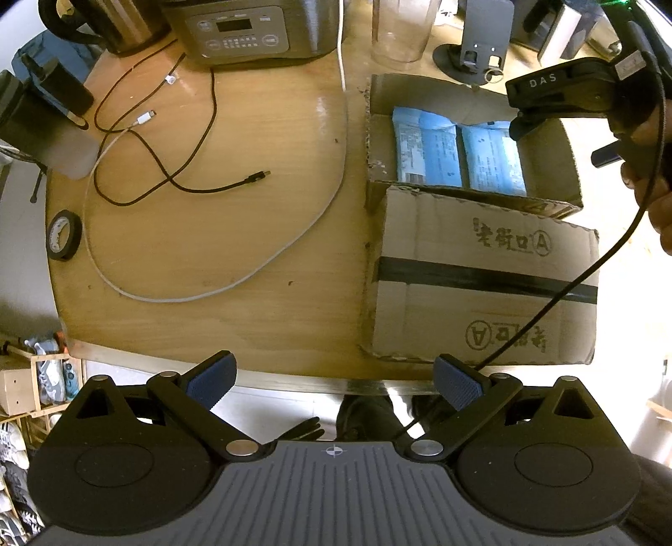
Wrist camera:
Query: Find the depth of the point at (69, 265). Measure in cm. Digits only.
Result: 32
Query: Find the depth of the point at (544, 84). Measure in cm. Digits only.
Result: 13
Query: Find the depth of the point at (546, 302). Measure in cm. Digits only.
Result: 22
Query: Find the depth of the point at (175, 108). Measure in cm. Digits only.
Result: 34
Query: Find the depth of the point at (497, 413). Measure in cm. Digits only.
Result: 7
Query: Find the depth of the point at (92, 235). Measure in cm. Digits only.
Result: 32
